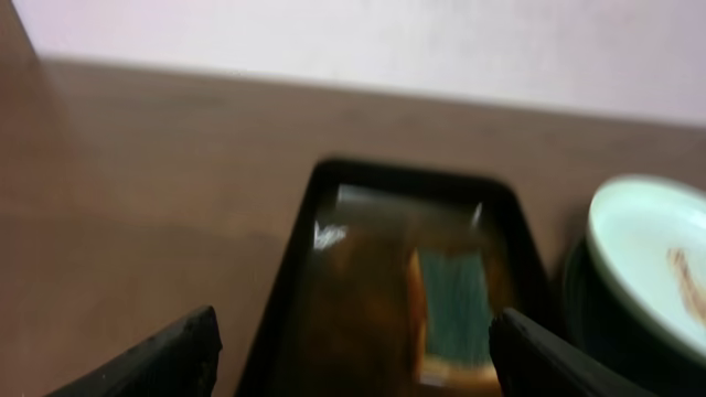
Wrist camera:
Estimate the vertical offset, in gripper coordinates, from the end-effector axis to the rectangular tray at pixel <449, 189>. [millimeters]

down: 71 millimeters

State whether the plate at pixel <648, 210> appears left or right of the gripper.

right

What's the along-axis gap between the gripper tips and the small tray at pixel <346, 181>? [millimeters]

approx. 254 millimeters

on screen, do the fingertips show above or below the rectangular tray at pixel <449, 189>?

below

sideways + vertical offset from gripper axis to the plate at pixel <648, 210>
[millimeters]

right: 280 millimeters; down: 87 millimeters

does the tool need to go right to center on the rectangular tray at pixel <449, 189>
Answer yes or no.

yes

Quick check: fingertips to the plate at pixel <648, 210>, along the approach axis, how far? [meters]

approx. 0.231 meters

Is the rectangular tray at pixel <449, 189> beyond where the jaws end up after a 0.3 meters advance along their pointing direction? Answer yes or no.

no

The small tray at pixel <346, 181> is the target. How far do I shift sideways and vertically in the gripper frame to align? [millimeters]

left: 9 millimeters; down: 67 millimeters

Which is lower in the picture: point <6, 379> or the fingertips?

point <6, 379>

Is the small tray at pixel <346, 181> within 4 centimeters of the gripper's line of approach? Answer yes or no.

no

